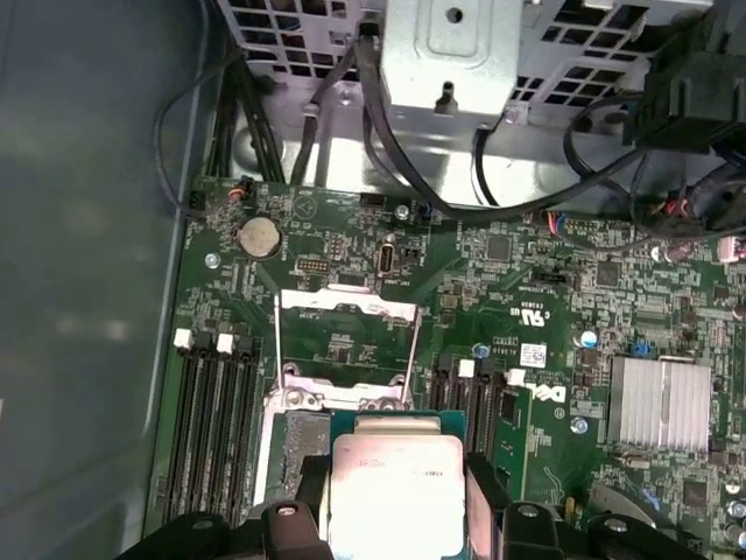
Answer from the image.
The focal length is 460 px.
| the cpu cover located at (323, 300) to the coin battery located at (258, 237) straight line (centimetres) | 4.6 |
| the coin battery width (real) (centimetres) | 2.2 |
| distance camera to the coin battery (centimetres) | 23.3 |
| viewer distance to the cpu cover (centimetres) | 23.6 |
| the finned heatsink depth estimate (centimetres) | 22.5 |
